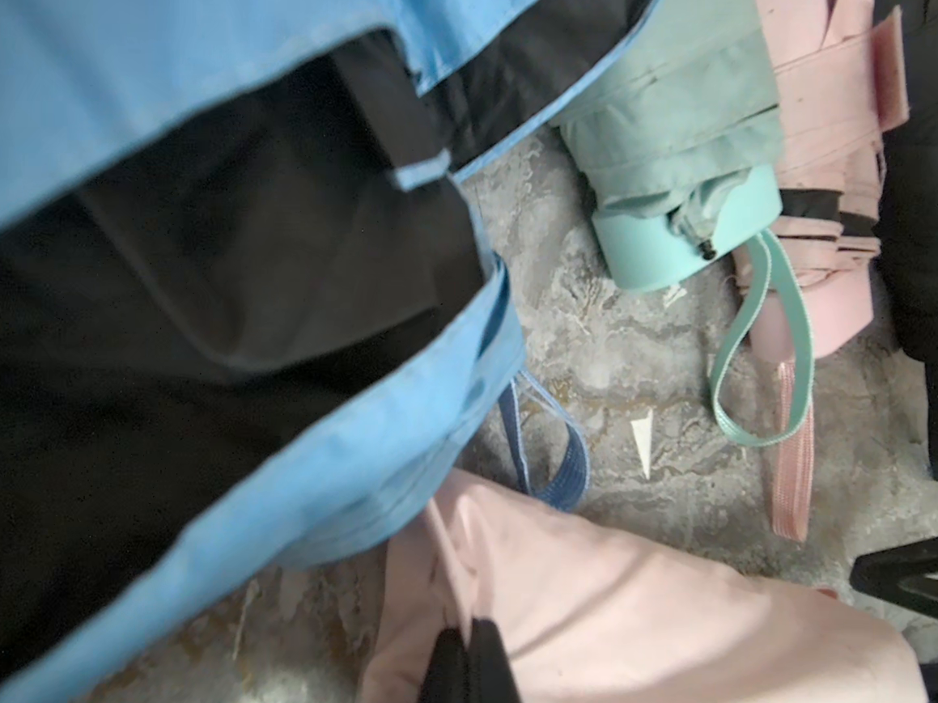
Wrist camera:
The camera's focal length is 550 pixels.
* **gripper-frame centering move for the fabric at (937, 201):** 189 millimeters to the right, then 36 millimeters up.
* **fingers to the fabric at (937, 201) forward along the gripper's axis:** 156 millimeters.
